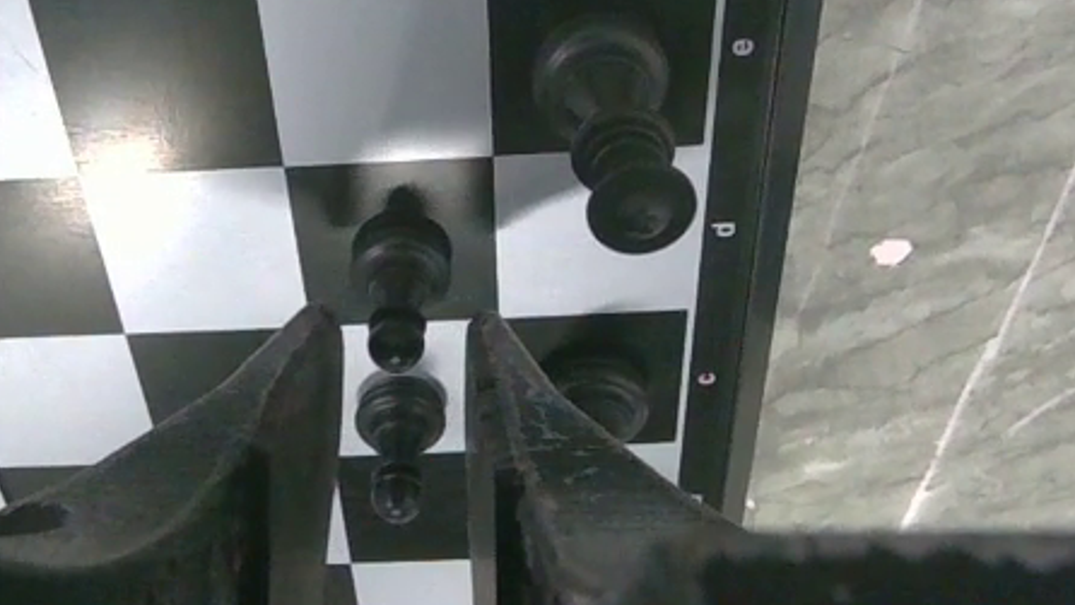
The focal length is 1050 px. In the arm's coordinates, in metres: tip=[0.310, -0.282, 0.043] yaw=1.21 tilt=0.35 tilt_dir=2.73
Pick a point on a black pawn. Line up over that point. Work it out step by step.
Black pawn: at (601, 61)
Where the gripper would land: (404, 280)
Gap right in the image ≈ 0.027 m
Gap up in the image ≈ 0.036 m
Image right, in the arm's axes = (cos(yaw), sin(yaw)) = (cos(1.21), sin(1.21)) = (0.353, 0.936)
Image up, in the arm's axes = (-sin(yaw), cos(yaw)) = (-0.936, 0.353)
Move = gap right × image right + gap up × image up = 0.027 × (0.353, 0.936) + 0.036 × (-0.936, 0.353) = (-0.024, 0.038) m
Goal = tip + move = (0.310, -0.282) + (-0.024, 0.038) = (0.286, -0.244) m
Length of the move = √((-0.024)² + 0.038²) = 0.045 m
Already lined up (within 0.02 m)? 0.045 ≥ 0.02, so no
